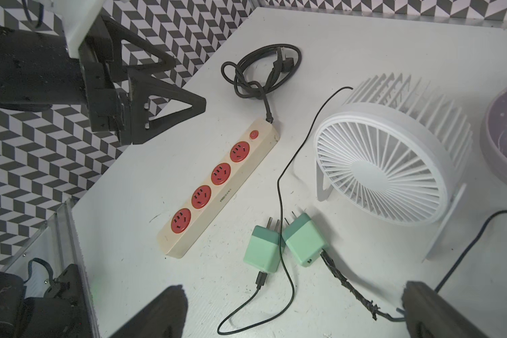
If the arm picks up objects in order from the left of the image to the right, which does it grab first, the white fan or the power strip?
the power strip

Suppose the power strip was accidentally set down in the white fan's spot. To return it, should it go left or right in this view?
left

To stretch a string straight from the camera to one object, which needs the shorter string, the power strip or the white fan?
the white fan

